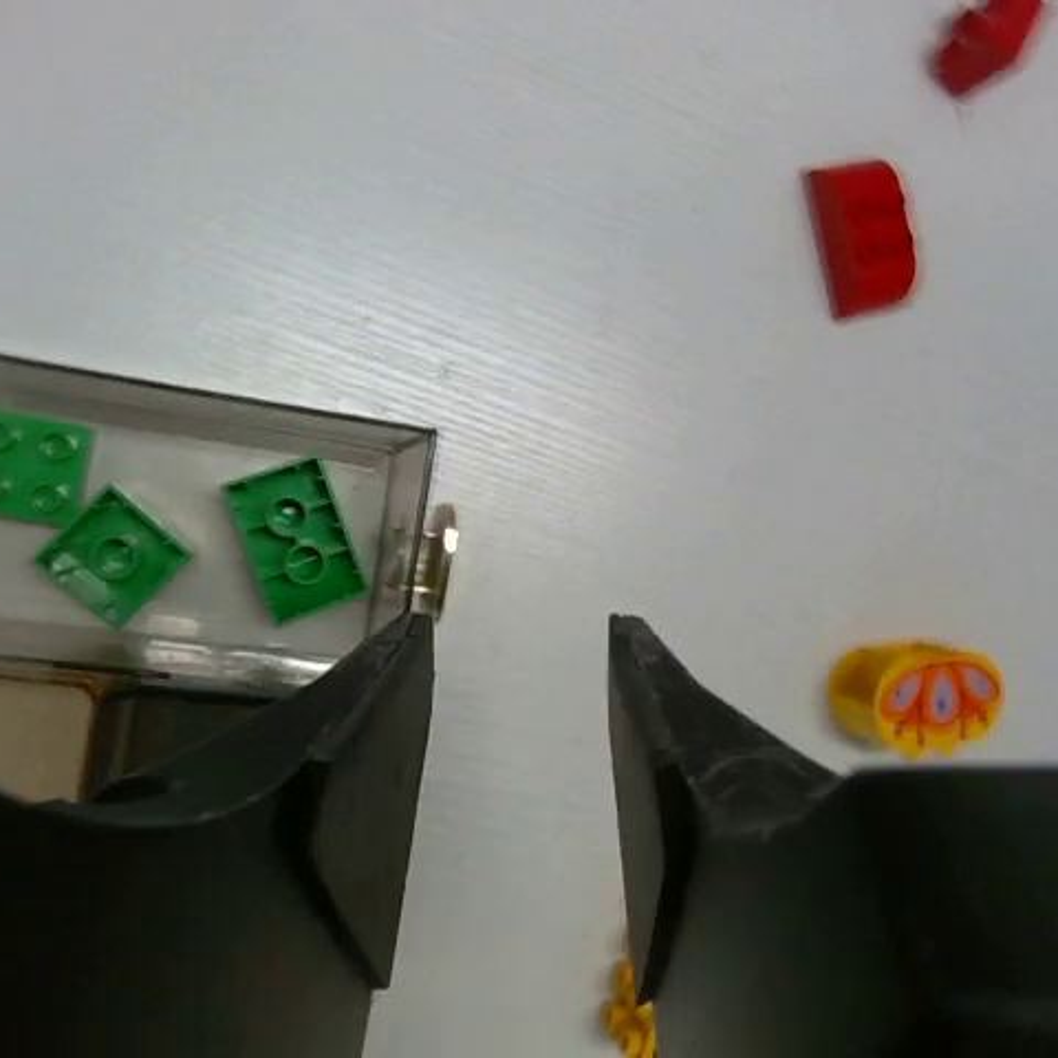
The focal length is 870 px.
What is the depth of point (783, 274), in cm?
34.5
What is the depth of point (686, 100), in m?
0.33
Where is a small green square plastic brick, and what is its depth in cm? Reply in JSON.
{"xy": [115, 556], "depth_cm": 27.1}
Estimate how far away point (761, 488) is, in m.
0.35
